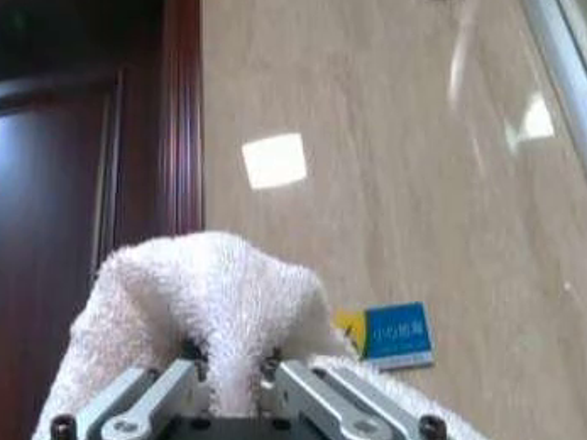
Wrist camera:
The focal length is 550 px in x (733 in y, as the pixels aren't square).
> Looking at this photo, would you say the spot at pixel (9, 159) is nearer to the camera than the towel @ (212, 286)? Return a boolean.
false
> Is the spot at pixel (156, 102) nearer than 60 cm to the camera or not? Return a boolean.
false
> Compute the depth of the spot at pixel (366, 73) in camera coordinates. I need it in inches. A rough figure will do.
34 in
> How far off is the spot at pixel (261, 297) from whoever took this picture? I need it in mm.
207 mm
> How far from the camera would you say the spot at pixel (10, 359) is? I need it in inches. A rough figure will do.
33 in
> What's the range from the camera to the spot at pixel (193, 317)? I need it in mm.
205 mm
